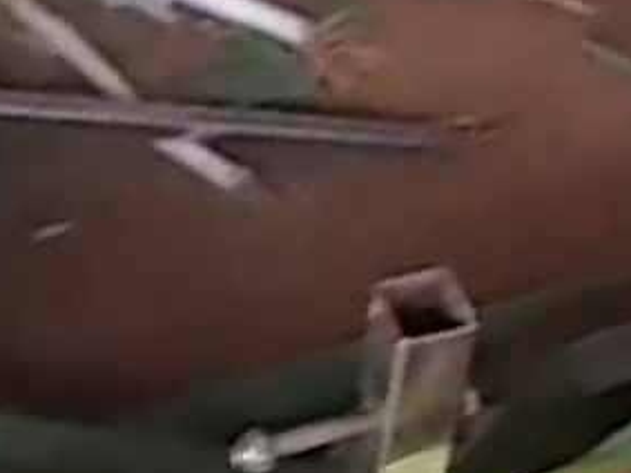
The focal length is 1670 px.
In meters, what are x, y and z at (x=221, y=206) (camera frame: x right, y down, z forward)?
(-0.063, -0.020, 1.122)

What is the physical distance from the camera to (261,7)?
4.101 feet

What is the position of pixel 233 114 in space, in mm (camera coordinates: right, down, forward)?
(-57, -84, 1152)

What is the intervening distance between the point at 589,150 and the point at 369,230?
15.7cm

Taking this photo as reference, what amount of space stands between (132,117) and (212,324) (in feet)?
0.509

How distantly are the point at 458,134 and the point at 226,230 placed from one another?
0.169m

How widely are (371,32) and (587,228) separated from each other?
0.217 m

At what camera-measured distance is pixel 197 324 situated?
1110 mm

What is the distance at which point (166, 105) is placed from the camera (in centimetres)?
115.7

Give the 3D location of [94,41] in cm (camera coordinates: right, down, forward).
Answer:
(-16.0, -14.2, 120.4)

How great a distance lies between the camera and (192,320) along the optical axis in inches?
43.71

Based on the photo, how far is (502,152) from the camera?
1.133m

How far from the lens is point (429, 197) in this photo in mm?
1127

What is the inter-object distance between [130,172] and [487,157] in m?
0.239

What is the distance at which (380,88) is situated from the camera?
1.171 metres

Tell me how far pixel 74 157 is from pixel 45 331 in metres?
0.122

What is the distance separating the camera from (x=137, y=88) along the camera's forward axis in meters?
1.182

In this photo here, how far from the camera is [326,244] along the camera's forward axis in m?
1.125
